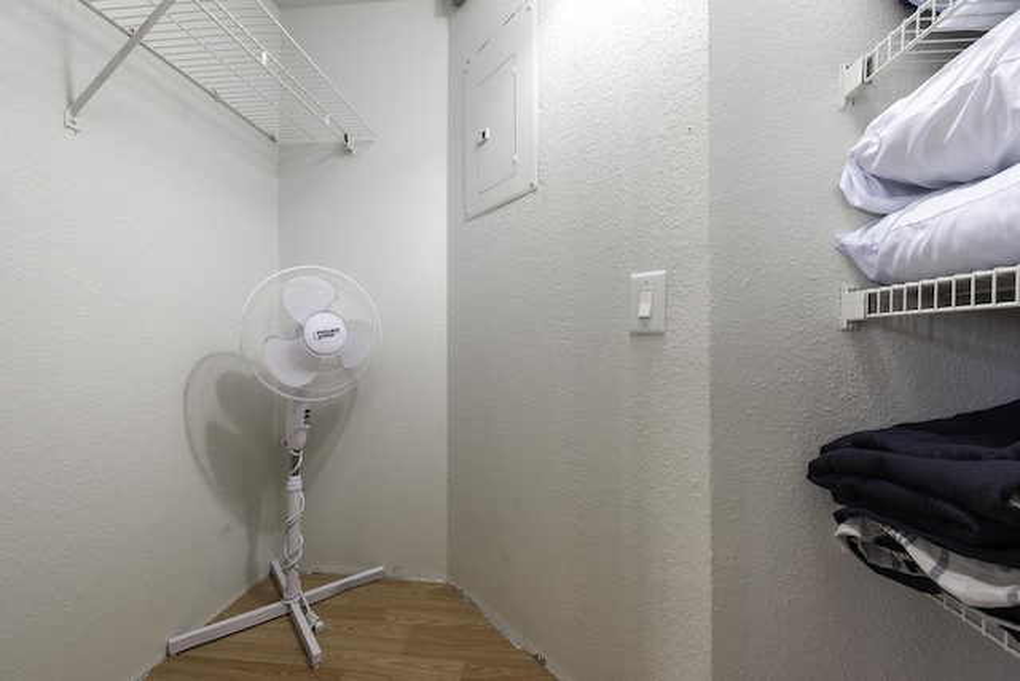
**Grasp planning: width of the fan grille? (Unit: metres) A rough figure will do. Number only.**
0.4

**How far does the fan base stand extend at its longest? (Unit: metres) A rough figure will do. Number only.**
0.6

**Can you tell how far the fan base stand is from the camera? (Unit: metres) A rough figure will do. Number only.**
1.6

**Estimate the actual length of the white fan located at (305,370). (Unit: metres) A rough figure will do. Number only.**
1.1

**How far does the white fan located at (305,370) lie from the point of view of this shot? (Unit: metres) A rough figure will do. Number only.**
1.5

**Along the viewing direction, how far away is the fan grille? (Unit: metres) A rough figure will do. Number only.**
1.5

